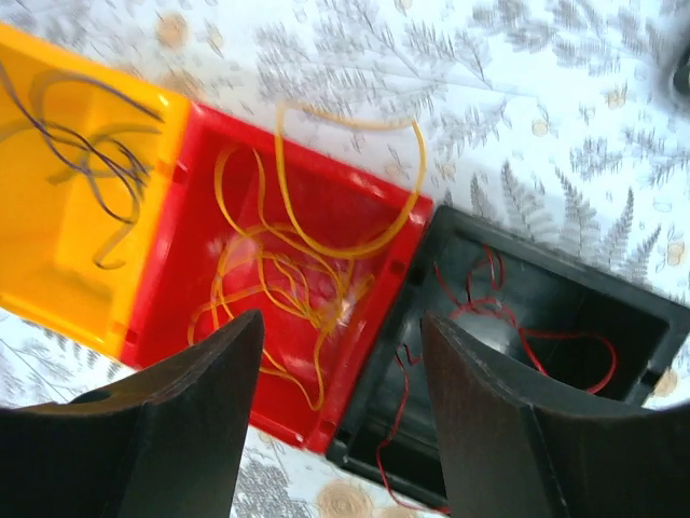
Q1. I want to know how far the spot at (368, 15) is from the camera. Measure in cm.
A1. 24.6

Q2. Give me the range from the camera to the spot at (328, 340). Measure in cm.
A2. 28.4

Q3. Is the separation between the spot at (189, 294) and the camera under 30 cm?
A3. yes

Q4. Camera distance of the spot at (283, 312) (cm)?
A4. 28.6

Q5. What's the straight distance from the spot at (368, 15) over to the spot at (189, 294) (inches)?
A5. 7.7

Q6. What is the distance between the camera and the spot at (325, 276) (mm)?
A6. 277

